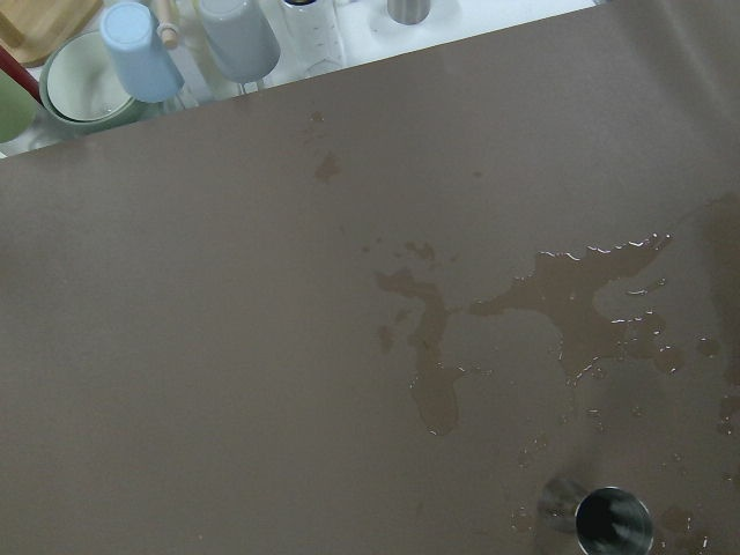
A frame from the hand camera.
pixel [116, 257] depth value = 52.6 cm.
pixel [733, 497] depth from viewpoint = 43.3 cm.
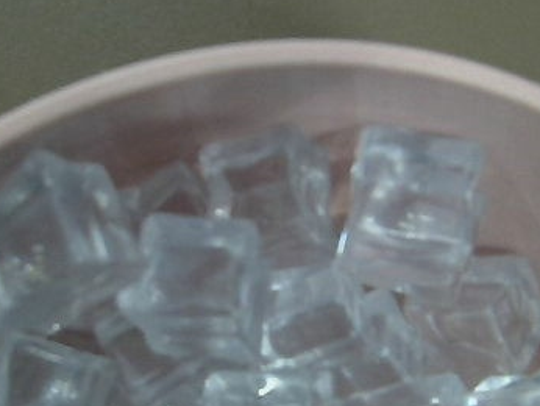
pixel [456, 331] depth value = 16.3 cm.
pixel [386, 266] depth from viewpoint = 14.5 cm.
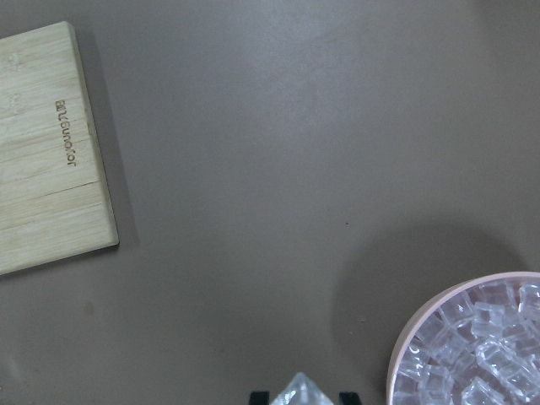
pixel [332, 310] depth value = 38.0 cm.
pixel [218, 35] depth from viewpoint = 41.3 cm.
